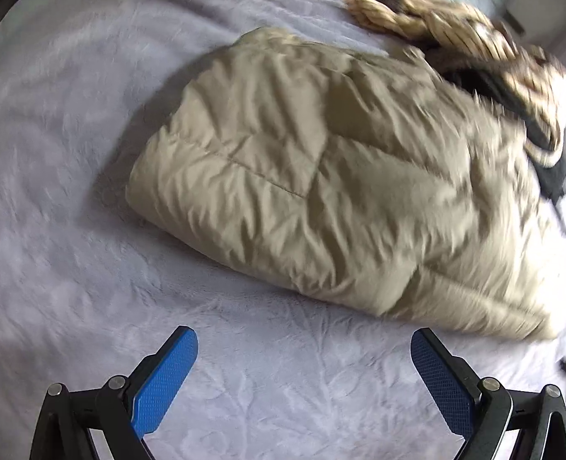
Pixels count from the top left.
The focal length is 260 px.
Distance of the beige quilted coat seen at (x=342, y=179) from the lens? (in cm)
17.2 centimetres.
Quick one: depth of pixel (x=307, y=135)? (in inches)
7.1 inches from the camera.
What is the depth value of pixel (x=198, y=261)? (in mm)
I'd say 178 millimetres.
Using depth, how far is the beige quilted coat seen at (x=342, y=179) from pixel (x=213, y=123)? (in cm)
That's roughly 10.5 centimetres.
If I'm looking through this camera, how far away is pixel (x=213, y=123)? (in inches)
7.0 inches or so.
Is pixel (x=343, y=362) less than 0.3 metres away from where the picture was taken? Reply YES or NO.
YES
